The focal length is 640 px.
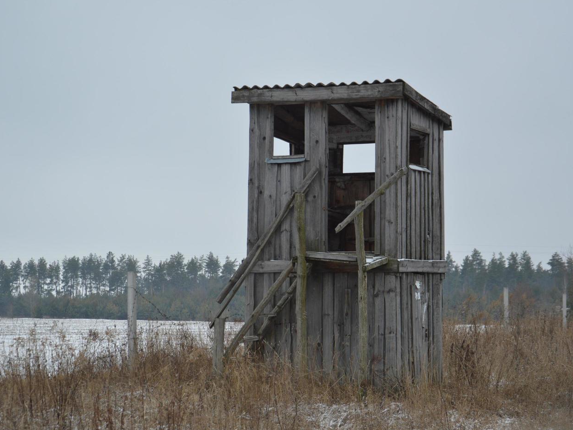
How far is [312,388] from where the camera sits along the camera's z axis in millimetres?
10271

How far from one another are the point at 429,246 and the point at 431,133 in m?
2.34

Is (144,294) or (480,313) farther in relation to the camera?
(144,294)

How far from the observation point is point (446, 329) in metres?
17.1

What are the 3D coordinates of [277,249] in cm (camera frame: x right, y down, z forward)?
(-17, 65, 1188)

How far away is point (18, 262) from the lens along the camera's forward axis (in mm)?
74043

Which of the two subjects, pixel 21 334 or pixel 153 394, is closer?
pixel 153 394

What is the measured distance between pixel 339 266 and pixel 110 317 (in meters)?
47.2

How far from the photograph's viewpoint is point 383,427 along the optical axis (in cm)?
830

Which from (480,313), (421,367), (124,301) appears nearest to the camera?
(421,367)

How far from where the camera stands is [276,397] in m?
8.80

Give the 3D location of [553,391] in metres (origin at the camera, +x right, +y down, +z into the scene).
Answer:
(4.69, 3.09, 11.10)

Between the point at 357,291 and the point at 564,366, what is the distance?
4771 mm

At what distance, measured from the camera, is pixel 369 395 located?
9915 mm

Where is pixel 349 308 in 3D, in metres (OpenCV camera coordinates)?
(1.12, 1.67, 11.37)

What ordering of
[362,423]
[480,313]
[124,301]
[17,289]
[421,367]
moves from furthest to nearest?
[17,289] → [124,301] → [480,313] → [421,367] → [362,423]

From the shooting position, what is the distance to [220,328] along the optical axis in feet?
35.7

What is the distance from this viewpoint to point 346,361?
1129cm

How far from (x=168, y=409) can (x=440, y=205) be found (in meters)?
8.05

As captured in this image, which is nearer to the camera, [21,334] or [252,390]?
[252,390]

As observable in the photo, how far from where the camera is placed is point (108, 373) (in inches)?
411

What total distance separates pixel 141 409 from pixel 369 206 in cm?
780

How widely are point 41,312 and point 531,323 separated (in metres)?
47.5
